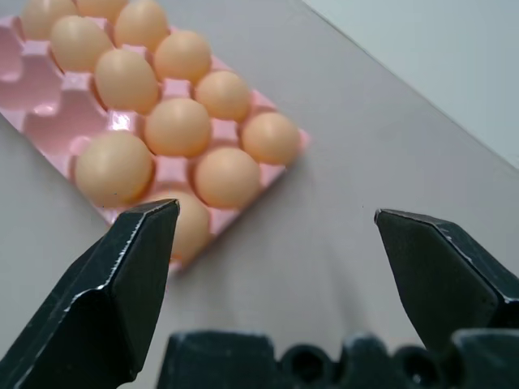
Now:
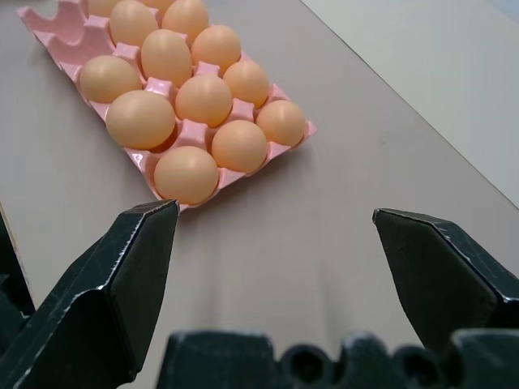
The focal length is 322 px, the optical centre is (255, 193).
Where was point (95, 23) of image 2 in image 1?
[34, 51]
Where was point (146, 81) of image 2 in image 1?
[107, 113]
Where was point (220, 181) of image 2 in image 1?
[212, 224]
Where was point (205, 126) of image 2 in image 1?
[184, 159]
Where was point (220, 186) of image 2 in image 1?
[212, 231]
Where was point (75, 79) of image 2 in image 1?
[21, 129]
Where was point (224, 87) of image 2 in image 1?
[199, 109]
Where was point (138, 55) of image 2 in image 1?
[92, 83]
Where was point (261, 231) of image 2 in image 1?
[266, 269]
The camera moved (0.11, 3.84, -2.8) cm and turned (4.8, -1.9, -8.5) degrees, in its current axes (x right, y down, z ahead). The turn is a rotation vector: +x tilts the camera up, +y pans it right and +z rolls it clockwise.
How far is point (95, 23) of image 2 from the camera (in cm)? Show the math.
Same point in image 1: (34, 51)
Lens distortion: small
With the camera's turn undone = (34, 51) rotated by (-4.8, 1.9, 8.5) degrees = (77, 56)
Parallax in y = 56 − 23 = 33 px
Pixels from centre = 56 − 193 = -137 px
Depth = (focal length × move down − pixels from centre × move ahead) / parallax = (322 × 3.84 − (-137) × (-2.8)) / 33 = (1236.48 − 383.6) / 33 = 852.88 / 33 = 25.8 cm
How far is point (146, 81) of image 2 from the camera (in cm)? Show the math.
Same point in image 1: (107, 113)
Lens distortion: small
With the camera's turn undone = (107, 113) rotated by (-4.8, 1.9, 8.5) degrees = (133, 123)
Parallax in y = 123 − 81 = 42 px
Pixels from centre = 123 − 193 = -70 px
Depth = (focal length × move down − pixels from centre × move ahead) / parallax = (322 × 3.84 − (-70) × (-2.8)) / 42 = (1236.48 − 196) / 42 = 1040.48 / 42 = 24.8 cm
